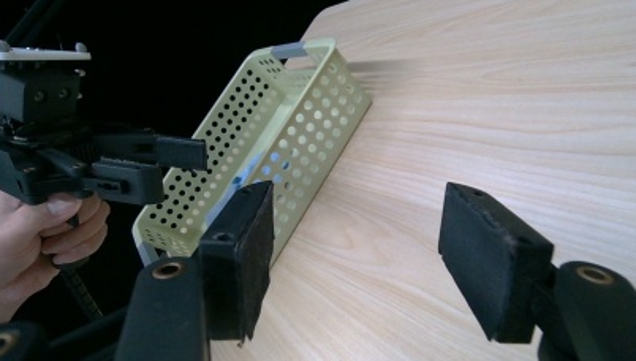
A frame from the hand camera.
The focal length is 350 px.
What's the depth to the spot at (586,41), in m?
It's about 0.250 meters away.
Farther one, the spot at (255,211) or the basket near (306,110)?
It's the basket near (306,110).
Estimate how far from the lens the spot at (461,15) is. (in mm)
361 millimeters or so.
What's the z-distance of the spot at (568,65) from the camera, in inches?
I'd say 9.8 inches.
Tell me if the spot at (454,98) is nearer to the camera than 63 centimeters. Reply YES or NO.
YES
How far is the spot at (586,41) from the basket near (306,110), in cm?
It comes to 22.9 centimeters.
